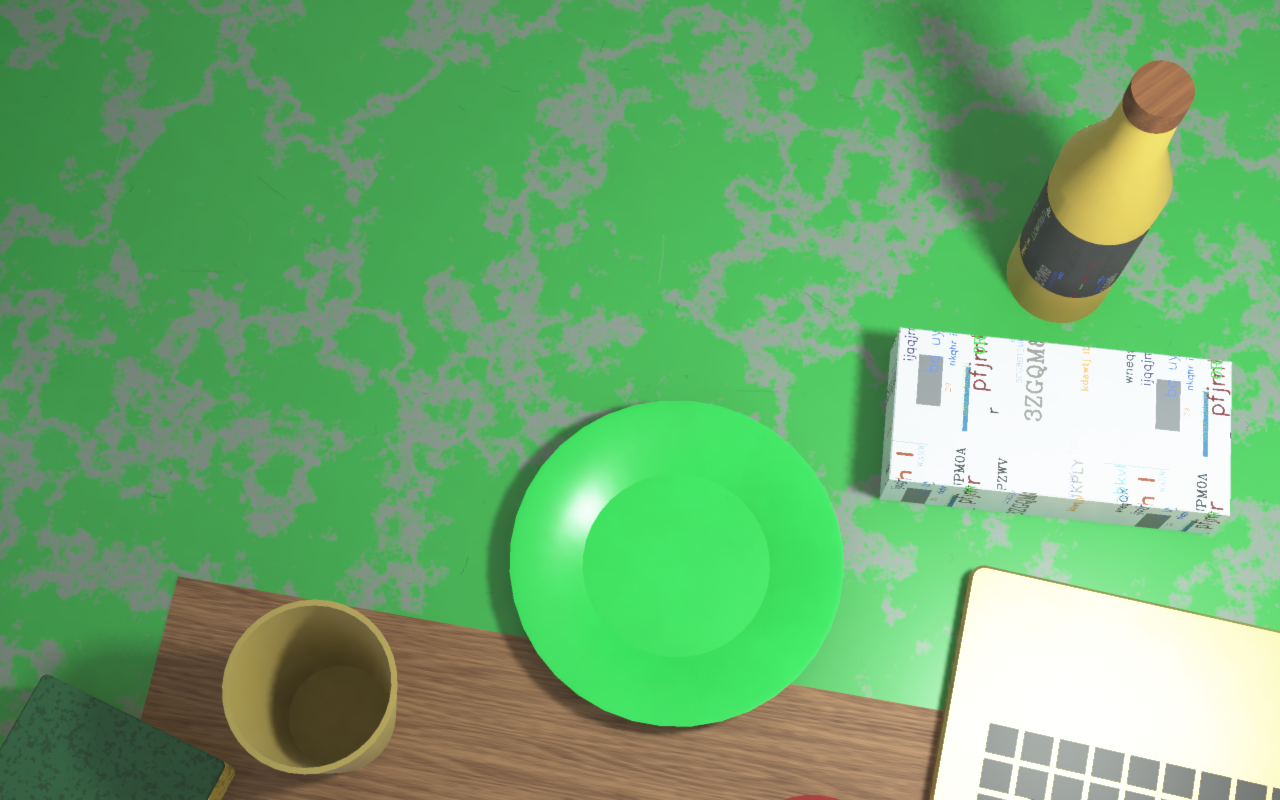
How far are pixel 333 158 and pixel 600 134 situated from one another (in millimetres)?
161

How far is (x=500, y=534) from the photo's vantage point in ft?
3.43

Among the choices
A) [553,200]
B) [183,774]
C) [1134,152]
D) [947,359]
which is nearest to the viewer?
[1134,152]

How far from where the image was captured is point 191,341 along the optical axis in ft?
3.55

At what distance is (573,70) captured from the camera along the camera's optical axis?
1.14 m

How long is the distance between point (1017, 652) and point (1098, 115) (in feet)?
1.11

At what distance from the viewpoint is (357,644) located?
38.31 inches

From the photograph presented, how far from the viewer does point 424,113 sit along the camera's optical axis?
44.38 inches

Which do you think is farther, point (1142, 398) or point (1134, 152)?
point (1142, 398)

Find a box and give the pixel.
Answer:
(1058,431)

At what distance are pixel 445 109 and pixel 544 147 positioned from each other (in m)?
0.07

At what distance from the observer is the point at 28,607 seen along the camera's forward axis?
1031mm

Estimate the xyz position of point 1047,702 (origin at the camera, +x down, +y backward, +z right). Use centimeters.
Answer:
(16.3, -100.3, 21.9)

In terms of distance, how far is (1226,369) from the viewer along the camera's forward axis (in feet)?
3.38

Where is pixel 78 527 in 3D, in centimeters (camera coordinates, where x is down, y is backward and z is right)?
(7.1, -104.6, -31.4)

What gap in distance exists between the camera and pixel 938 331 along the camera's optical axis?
1.04 m

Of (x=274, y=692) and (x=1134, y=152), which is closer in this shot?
(x=1134, y=152)

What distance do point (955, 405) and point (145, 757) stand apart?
18.54 inches

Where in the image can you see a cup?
[311,689]
